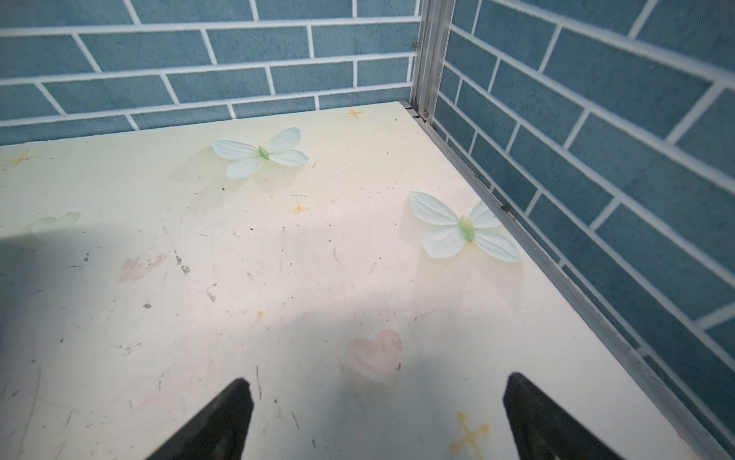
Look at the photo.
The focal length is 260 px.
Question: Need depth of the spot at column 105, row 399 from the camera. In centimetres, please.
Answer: 14.7 centimetres

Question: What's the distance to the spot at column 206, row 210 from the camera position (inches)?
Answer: 9.6 inches

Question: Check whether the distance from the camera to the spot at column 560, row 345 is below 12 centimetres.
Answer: No

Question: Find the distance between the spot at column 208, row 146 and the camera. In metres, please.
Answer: 0.308 metres

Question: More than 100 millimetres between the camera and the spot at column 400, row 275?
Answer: Yes

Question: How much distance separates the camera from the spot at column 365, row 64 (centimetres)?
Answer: 39.4 centimetres

